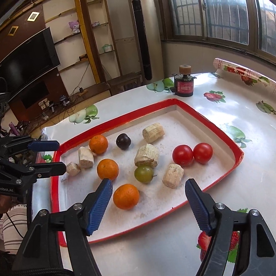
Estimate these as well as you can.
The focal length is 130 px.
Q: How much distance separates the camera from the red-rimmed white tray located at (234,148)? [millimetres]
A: Roughly 164mm
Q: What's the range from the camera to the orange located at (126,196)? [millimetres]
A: Roughly 145mm
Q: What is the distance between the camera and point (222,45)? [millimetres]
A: Roughly 876mm
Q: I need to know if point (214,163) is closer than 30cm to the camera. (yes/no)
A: Yes
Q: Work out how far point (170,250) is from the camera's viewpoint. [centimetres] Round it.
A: Roughly 11cm
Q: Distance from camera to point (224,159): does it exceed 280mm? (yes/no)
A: No
